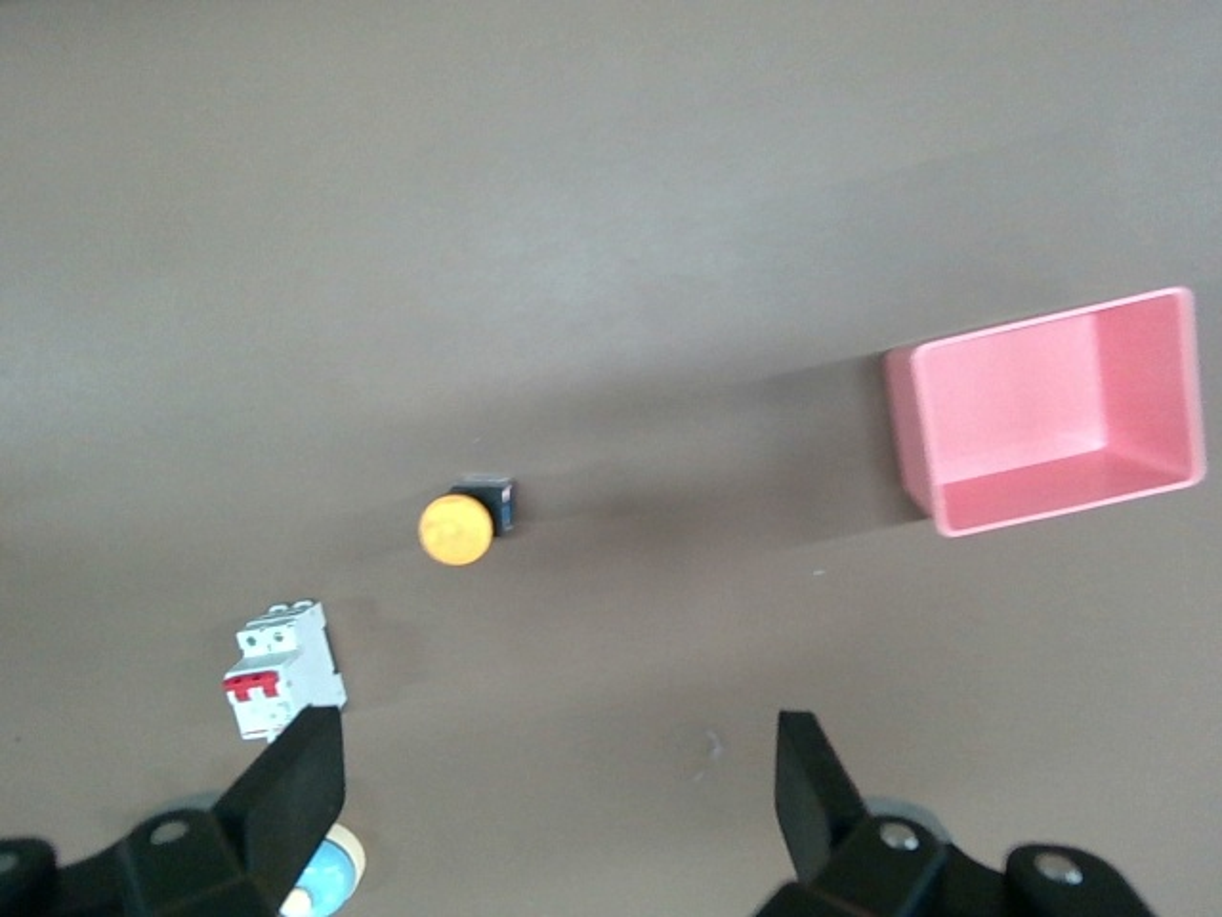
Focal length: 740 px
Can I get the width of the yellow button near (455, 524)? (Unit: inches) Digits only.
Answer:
1.6
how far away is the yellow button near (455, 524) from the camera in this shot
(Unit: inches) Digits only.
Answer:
15.9
